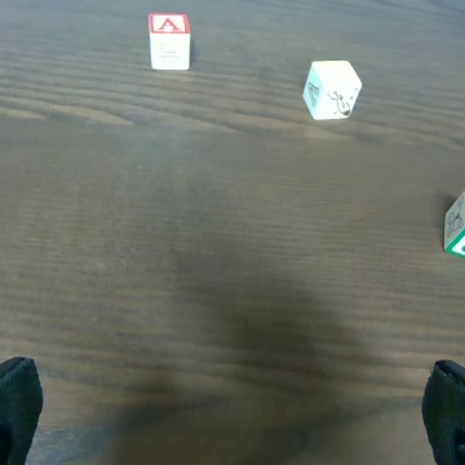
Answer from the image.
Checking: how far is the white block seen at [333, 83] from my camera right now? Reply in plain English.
It's 11.6 in away.

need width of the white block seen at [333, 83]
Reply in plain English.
Best guess: 1.6 in.

